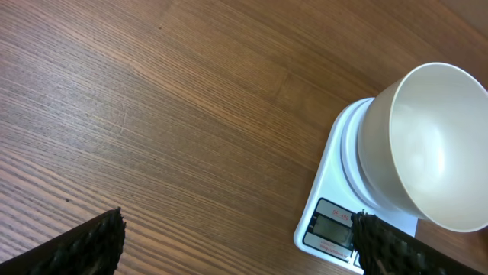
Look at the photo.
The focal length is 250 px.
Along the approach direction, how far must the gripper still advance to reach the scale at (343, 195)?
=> approximately 158 mm
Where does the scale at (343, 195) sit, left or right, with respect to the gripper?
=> right
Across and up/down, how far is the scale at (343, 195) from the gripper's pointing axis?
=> right by 116 mm, then down by 114 mm
